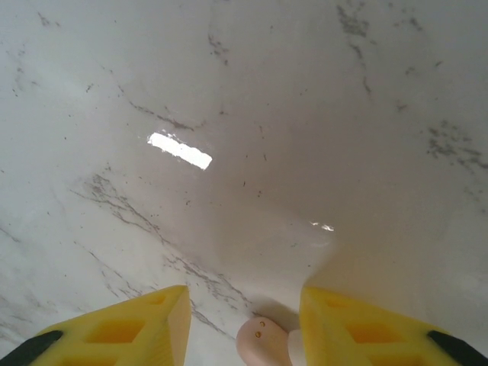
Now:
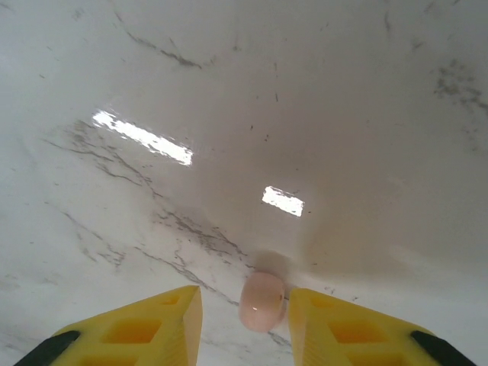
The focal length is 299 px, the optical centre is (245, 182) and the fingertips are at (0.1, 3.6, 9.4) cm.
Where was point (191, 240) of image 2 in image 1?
[198, 284]
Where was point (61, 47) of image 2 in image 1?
[78, 114]
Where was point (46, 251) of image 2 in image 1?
[77, 284]
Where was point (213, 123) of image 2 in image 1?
[208, 179]
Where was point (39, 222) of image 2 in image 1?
[70, 258]
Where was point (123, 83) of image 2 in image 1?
[128, 143]
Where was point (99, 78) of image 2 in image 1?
[109, 139]
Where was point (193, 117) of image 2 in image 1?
[190, 173]
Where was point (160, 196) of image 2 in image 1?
[168, 242]
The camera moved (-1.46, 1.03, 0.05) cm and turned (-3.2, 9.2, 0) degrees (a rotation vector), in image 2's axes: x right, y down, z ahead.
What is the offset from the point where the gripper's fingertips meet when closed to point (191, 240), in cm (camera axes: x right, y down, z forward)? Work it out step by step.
Match in image 1: (198, 284)
Lens distortion: small
Without the rotation = (198, 284) rotated by (3.2, -9.2, 0) degrees = (148, 269)
Disparity in x = 148 - 191 = -43 px
Pixels from centre = 148 - 245 = -97 px
Depth = (focal length · move right - pixels from centre · move ahead) / disparity = (299 · (-1.46) - (-97) · 0.05) / (-43) = (-436.54 - (-4.85)) / (-43) = -431.69 / (-43) = 10.0 cm
Right of the camera = (x - centre x) · depth / focal length = (191 - 245) · 10.0 / 299 = -1.8 cm
Down from the camera = (y - centre y) · depth / focal length = (240 - 182) · 10.0 / 299 = 1.9 cm
Offset = (right, down, depth) - fingertips = (-1.8, 1.9, 10.0) - (0.1, 3.6, 9.4) = (-1.9, -1.7, 0.6) cm
Would the fingertips close on that exact spot? maybe
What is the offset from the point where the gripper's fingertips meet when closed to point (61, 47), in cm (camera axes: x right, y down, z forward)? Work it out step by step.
Match in image 1: (78, 114)
Lens distortion: small
Without the rotation = (78, 114) rotated by (3.2, -9.2, 0) degrees = (5, 87)
Disparity in x = 5 - 61 = -56 px
Pixels from centre = 5 - 245 = -240 px
Depth = (focal length · move right - pixels from centre · move ahead) / disparity = (299 · (-1.46) - (-240) · 0.05) / (-56) = (-436.54 - (-12)) / (-56) = -424.54 / (-56) = 7.6 cm
Right of the camera = (x - centre x) · depth / focal length = (61 - 245) · 7.6 / 299 = -4.7 cm
Down from the camera = (y - centre y) · depth / focal length = (47 - 182) · 7.6 / 299 = -3.4 cm
Offset = (right, down, depth) - fingertips = (-4.7, -3.4, 7.6) - (0.1, 3.6, 9.4) = (-4.8, -7.0, -1.8) cm
Would the fingertips close on that exact spot? no
